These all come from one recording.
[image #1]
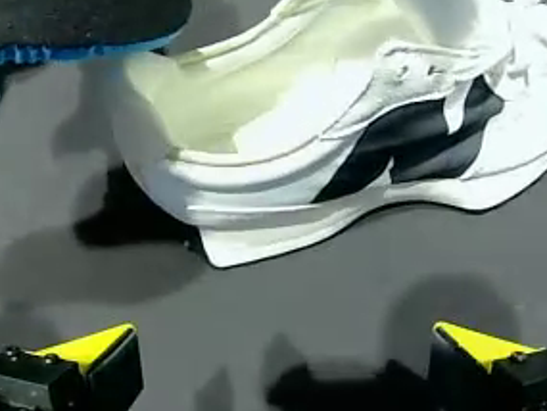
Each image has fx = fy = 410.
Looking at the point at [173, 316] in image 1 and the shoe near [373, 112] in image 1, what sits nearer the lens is the shoe near [373, 112] in image 1.
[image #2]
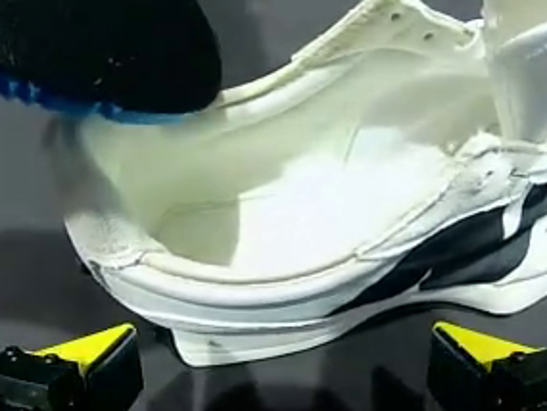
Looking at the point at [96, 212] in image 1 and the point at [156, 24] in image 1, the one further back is the point at [96, 212] in image 1.
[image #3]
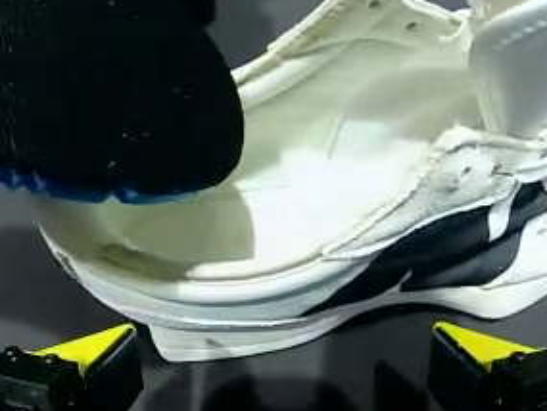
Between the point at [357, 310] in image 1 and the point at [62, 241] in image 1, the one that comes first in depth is the point at [357, 310] in image 1.
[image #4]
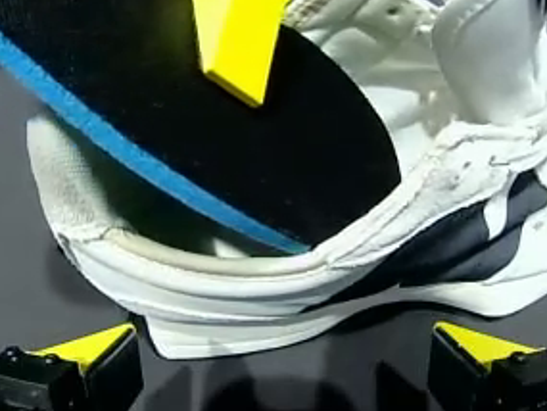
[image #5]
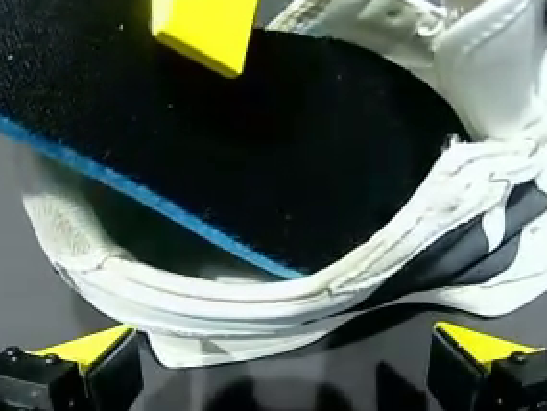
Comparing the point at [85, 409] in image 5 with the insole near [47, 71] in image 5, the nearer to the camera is the insole near [47, 71] in image 5.
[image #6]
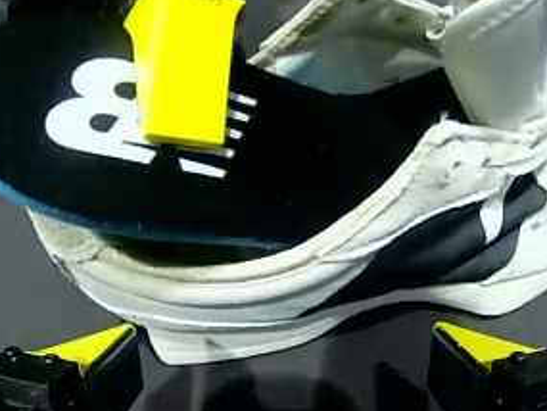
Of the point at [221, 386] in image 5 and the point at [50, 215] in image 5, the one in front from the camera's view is the point at [50, 215] in image 5.
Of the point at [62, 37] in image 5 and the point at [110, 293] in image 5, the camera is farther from the point at [110, 293] in image 5.
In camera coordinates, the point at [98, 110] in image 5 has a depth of 6 cm.
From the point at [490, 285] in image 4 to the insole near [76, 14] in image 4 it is 17 cm.
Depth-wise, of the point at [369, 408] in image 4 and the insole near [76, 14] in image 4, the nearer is the insole near [76, 14] in image 4.
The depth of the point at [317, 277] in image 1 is 22 cm.
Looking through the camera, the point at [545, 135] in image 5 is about 10 cm away.
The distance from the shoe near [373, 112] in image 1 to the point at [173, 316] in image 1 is 16 cm.
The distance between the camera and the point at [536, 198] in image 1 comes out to 21 cm.
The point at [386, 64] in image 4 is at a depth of 14 cm.
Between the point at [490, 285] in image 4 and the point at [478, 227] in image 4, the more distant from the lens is the point at [490, 285] in image 4.
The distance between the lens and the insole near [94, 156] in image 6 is 8 cm.
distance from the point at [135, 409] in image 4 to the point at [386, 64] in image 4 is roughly 19 cm
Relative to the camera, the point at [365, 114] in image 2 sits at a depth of 16 cm.
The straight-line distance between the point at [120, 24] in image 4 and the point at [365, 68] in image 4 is 10 cm.
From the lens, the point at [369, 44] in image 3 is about 13 cm away.
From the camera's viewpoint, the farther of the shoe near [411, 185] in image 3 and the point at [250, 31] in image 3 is the point at [250, 31] in image 3.
